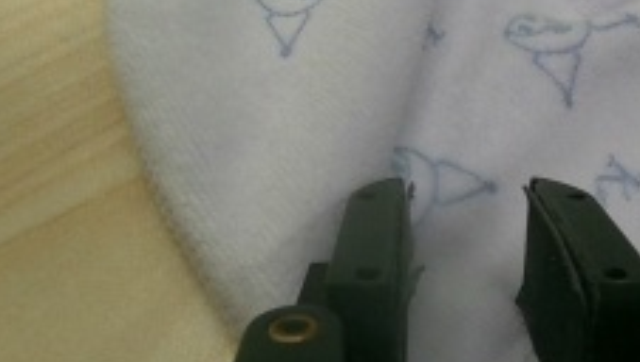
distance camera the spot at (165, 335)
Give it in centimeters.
10.7
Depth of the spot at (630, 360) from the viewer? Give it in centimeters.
6.8
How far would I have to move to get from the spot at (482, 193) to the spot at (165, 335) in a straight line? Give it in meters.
0.060
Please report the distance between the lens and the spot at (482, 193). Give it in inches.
4.2
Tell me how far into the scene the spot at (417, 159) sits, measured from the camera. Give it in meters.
0.109
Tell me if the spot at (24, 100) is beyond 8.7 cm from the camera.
Yes.
